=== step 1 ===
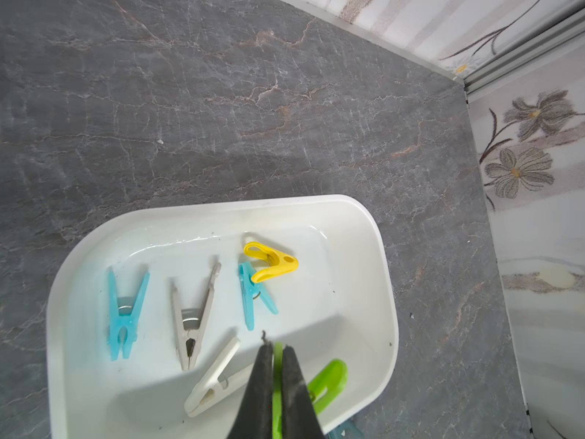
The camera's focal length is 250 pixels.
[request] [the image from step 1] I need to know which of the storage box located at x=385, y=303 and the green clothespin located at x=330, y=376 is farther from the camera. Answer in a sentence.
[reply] The storage box is further.
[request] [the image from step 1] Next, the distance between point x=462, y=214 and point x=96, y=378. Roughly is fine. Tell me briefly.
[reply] Just about 0.54 metres.
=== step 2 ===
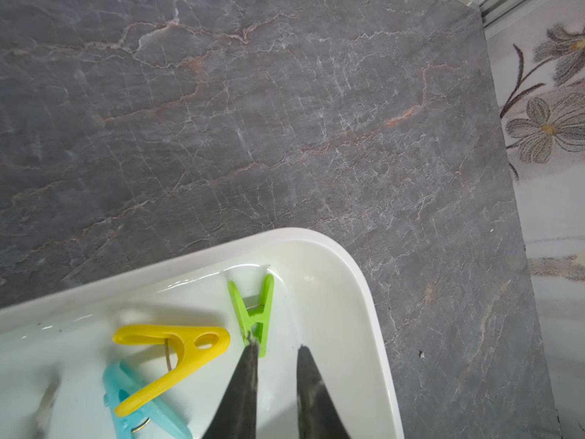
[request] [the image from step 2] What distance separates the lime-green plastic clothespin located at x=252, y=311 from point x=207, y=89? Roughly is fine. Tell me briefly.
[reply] Approximately 0.14 metres.
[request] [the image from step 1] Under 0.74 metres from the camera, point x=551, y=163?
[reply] yep
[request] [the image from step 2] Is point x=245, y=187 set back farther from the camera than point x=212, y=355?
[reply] yep
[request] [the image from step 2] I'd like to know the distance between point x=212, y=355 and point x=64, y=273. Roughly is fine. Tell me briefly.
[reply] approx 0.08 metres
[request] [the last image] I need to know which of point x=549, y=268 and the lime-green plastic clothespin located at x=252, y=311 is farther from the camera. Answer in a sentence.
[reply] Point x=549, y=268 is more distant.
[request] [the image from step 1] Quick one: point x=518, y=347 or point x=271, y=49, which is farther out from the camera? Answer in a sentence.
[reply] Point x=518, y=347, it's more distant.
